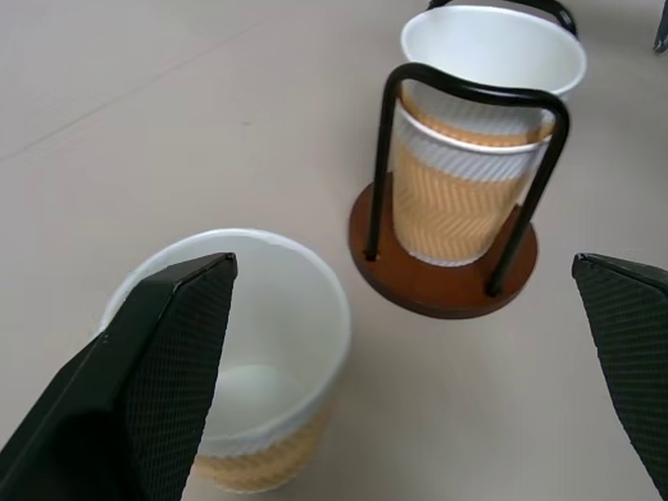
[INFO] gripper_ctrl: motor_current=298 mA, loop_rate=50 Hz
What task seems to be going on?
Stacking cups in a holder
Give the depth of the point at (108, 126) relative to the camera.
approx. 0.337 metres
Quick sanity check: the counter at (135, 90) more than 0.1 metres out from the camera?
yes
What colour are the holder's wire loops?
The wire loops are black.
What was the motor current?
298 mA
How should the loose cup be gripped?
Grip it gently by its sides so the thin wall isn't crushed.
